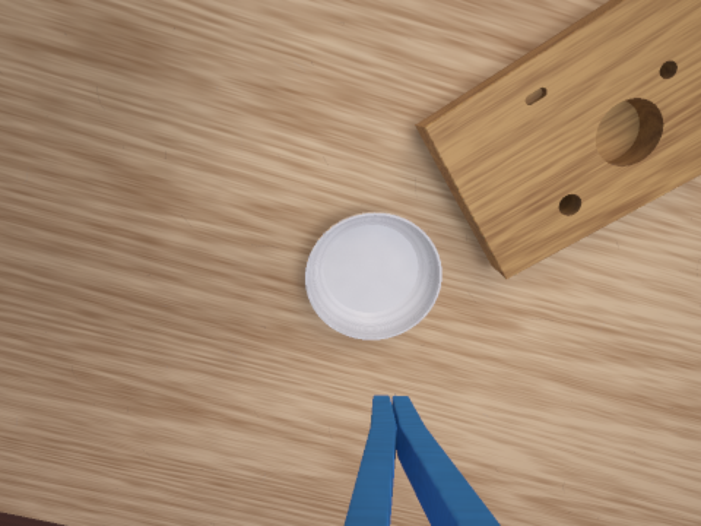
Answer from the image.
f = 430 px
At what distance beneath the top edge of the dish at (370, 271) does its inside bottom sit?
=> About 1.4 cm.
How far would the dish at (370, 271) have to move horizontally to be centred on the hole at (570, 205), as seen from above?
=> About 10.1 cm.
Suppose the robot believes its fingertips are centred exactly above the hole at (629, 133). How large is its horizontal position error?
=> About 13.9 cm.
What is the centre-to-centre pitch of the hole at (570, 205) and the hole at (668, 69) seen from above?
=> About 6.7 cm.
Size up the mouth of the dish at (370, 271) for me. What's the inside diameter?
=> About 7.0 cm.
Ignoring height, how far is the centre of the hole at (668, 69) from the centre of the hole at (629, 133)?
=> About 2.8 cm.
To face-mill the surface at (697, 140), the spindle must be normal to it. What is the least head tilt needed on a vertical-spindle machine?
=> About 0°.
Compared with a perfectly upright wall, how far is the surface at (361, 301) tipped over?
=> About 90°.
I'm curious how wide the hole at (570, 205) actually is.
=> About 1.1 cm.
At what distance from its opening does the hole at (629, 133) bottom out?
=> About 1.6 cm.
